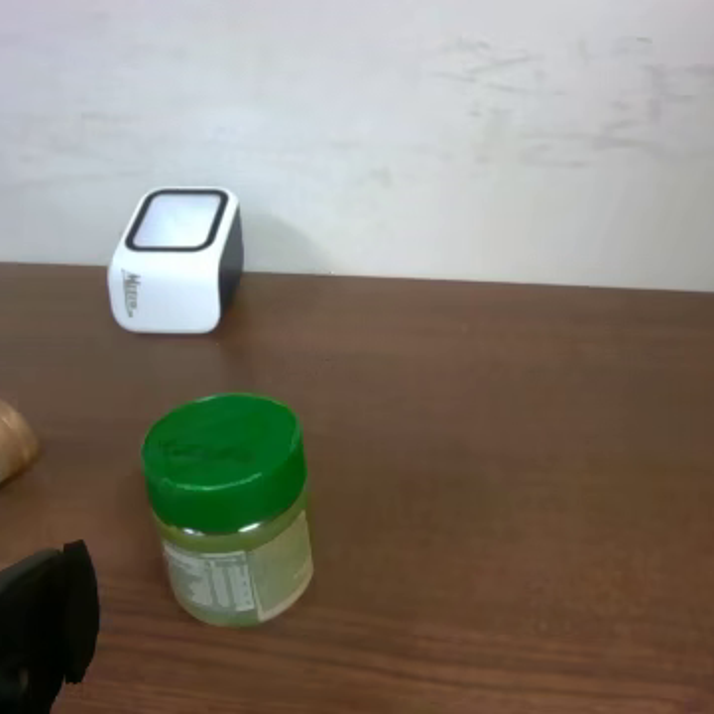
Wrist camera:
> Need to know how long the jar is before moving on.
9.9 centimetres
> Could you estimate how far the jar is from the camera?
25.5 centimetres
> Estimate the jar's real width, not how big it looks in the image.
6.0 centimetres
